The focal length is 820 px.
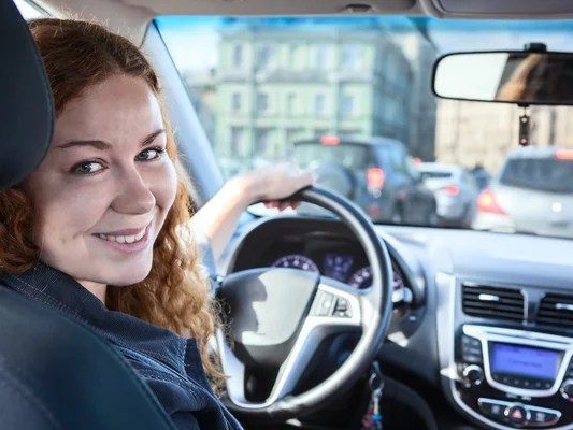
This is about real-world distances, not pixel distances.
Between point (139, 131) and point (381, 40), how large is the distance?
1389 inches

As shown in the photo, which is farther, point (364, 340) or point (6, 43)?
point (364, 340)

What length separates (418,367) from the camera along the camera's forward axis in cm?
330

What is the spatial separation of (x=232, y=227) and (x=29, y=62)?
1.69 metres

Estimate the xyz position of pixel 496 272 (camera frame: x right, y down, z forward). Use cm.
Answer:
(83, 23, 324)

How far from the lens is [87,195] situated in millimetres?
1467

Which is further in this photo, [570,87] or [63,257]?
[570,87]

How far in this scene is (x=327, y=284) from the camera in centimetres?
285

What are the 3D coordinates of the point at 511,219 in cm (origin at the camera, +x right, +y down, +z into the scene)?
(222, 5, 812)

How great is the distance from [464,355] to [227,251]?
1.01m

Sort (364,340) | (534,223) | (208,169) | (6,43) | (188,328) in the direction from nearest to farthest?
(6,43) < (188,328) < (364,340) < (208,169) < (534,223)

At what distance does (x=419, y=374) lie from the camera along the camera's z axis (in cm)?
331

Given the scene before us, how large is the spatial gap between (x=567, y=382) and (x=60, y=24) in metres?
2.27

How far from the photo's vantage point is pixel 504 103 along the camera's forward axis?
10.5 ft

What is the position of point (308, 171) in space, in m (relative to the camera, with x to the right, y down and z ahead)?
(0.07, -0.14, 2.71)

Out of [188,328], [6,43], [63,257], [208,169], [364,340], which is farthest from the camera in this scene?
[208,169]

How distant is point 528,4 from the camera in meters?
2.48

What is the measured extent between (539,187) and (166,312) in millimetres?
8624

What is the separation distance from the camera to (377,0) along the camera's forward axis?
2.62m

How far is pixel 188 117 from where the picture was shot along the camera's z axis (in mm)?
3250

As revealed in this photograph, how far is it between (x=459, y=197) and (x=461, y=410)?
43.5ft

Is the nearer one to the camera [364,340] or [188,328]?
[188,328]

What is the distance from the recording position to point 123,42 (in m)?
1.71
